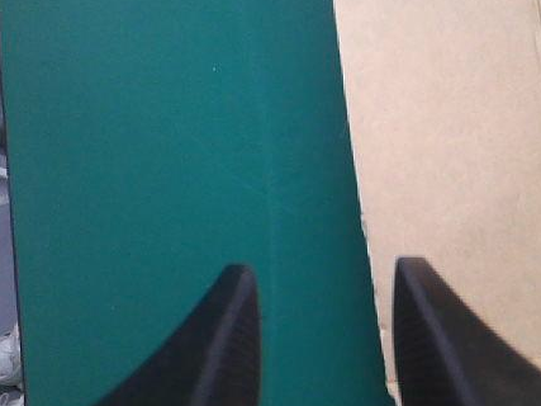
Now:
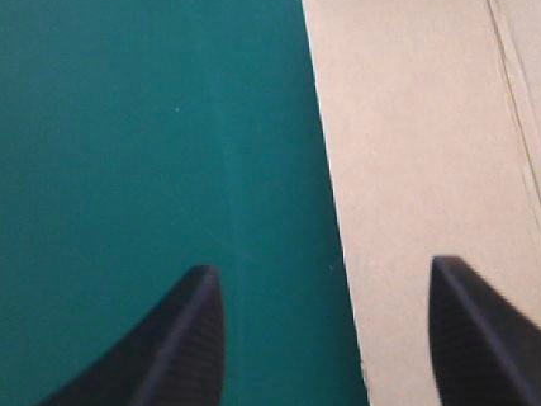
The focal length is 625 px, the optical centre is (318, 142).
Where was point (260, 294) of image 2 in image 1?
[292, 243]
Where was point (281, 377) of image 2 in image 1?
[312, 322]
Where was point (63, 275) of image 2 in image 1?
[103, 228]
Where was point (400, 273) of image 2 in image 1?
[431, 218]
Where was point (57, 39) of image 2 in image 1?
[100, 7]
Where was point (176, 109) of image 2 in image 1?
[213, 69]
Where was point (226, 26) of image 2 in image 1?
out of view
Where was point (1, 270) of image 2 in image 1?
[44, 225]
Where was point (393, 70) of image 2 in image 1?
[424, 25]
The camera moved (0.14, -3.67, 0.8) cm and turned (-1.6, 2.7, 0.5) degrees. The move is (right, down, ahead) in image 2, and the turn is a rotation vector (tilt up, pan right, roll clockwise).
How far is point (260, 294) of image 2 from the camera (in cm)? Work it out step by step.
In image 1: (292, 243)
Lens distortion: small
Without the rotation = (292, 243) rotated by (1.6, -2.7, -0.5) degrees = (263, 226)
Parallax in y = 226 − 294 = -68 px
Pixels from centre = 226 − 142 = 84 px
Depth = (focal length × move down − pixels from centre × move ahead) / parallax = (625 × (-3.67) − 84 × 0.8) / (-68) = (-2293.75 − 67.2) / (-68) = -2360.95 / (-68) = 34.7 cm
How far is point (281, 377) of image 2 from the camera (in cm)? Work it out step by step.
In image 1: (312, 322)
Lens distortion: small
Without the rotation = (312, 322) rotated by (1.6, -2.7, -0.5) degrees = (284, 304)
Parallax in y = 304 − 377 = -73 px
Pixels from centre = 304 − 142 = 162 px
Depth = (focal length × move down − pixels from centre × move ahead) / parallax = (625 × (-3.67) − 162 × 0.8) / (-73) = (-2293.75 − 129.6) / (-73) = -2423.35 / (-73) = 33.2 cm
